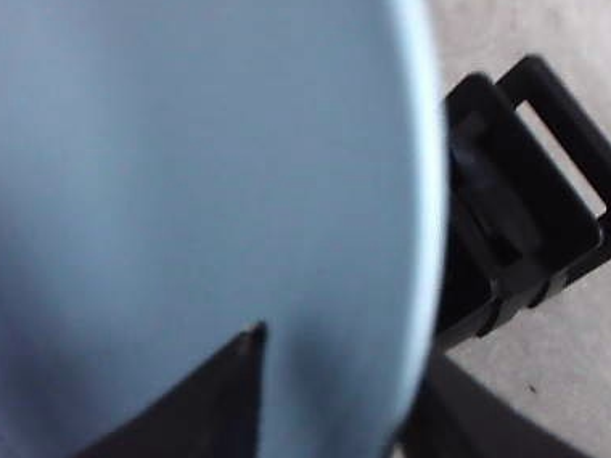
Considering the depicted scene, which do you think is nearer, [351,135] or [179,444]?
[179,444]

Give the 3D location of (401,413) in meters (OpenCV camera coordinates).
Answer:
(0.015, 0.029, 0.113)

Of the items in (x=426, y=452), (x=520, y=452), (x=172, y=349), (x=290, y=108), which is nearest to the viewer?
(x=520, y=452)

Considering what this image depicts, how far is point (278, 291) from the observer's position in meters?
0.141

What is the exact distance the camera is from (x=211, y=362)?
4.75 inches

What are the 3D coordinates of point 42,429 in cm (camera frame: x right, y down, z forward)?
(-6.6, 5.0, 18.8)

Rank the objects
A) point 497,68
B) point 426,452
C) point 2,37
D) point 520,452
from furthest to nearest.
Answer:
point 497,68 > point 2,37 > point 426,452 > point 520,452

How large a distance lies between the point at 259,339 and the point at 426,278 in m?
0.034

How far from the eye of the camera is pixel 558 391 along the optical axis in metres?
0.383

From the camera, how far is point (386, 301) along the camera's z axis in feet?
0.387

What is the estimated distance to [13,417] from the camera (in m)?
0.194

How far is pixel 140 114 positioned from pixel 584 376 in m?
0.319

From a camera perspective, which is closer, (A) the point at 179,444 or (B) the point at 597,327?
(A) the point at 179,444

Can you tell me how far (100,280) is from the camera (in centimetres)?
18.2

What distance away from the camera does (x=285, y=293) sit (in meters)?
0.140

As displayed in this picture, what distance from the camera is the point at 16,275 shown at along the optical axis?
19.7 cm

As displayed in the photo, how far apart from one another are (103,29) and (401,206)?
0.094 metres

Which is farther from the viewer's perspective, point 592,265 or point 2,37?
point 592,265

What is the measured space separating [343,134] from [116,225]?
75 mm

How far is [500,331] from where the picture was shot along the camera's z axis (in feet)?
1.266

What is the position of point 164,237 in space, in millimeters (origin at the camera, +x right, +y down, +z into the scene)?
(-32, 2, 167)

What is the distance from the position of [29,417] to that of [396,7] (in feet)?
0.466
